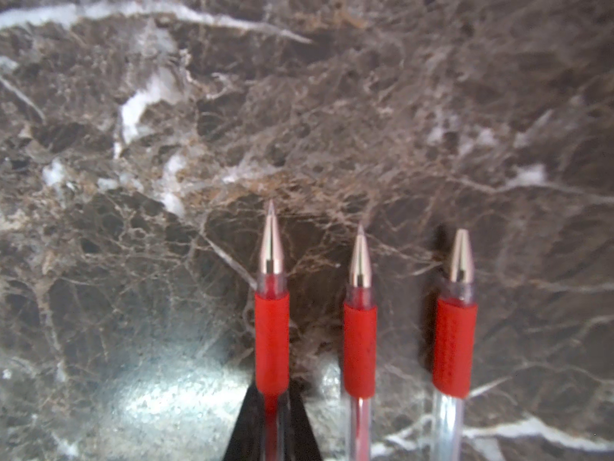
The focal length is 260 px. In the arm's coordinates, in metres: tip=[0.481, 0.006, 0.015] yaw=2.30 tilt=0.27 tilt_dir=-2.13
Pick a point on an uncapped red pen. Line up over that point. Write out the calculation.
Uncapped red pen: pixel (272, 339)
Going straight down, the gripper lands at: (266, 378)
Gap right in the image ≈ 0.003 m
Gap up in the image ≈ 0.020 m
Image right, in the arm's axes = (cos(yaw), sin(yaw)) = (cos(2.30), sin(2.30)) = (-0.666, 0.746)
Image up, in the arm's axes = (-sin(yaw), cos(yaw)) = (-0.746, -0.666)
Move = gap right × image right + gap up × image up = 0.003 × (-0.666, 0.746) + 0.020 × (-0.746, -0.666) = (-0.017, -0.011) m
Target = tip + move = (0.481, 0.006) + (-0.017, -0.011) = (0.464, -0.005) m
Distance to move = √((-0.017)² + (-0.011)²) = 0.02025 m
Lined up already (within 0.02 m)? 0.02025 ≥ 0.02, so no
